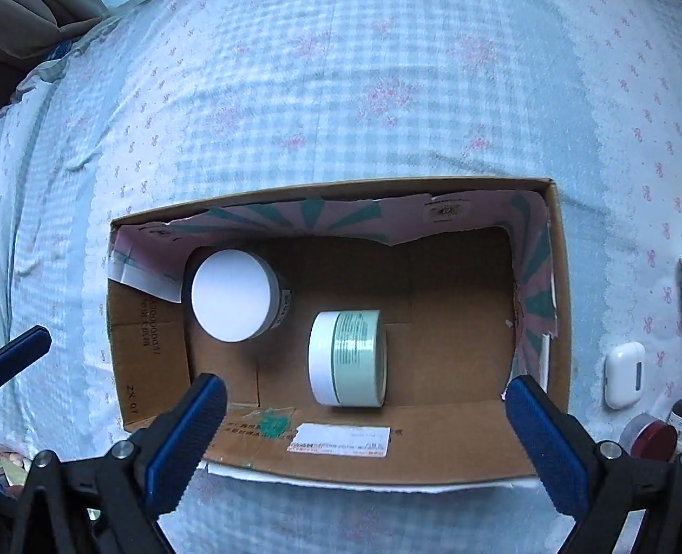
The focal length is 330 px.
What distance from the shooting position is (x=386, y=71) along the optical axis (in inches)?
10.26

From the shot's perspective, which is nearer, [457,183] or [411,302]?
[457,183]

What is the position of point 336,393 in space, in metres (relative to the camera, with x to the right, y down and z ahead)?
(-0.003, 0.073, 0.199)

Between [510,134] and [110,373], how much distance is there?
0.508m

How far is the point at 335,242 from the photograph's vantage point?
0.863ft

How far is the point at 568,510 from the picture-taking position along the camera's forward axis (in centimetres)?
5.3

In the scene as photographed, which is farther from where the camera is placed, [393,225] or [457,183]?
[393,225]

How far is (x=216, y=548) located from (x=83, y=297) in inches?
14.50

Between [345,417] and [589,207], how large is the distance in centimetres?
25.9

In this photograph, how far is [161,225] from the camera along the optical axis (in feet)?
0.721

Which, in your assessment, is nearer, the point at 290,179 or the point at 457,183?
the point at 457,183

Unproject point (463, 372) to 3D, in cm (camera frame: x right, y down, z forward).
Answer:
(9.3, 7.3, 23.4)

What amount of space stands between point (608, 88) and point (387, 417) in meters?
0.366

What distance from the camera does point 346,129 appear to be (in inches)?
10.60

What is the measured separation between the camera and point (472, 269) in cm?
23.6

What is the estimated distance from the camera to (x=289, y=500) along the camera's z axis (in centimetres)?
26.5

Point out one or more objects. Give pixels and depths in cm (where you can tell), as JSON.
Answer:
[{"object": "white-lidded dark can", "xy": [235, 295], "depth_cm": 22.9}, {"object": "open cardboard box", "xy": [444, 455], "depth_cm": 16.9}, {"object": "white lid", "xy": [323, 358], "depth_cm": 20.1}, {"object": "white earbud case", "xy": [622, 373], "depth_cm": 19.0}, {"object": "red-lidded jar", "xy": [649, 436]}, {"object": "checked bedsheet", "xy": [362, 76], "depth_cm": 26.7}]

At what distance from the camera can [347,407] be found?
24.0 cm
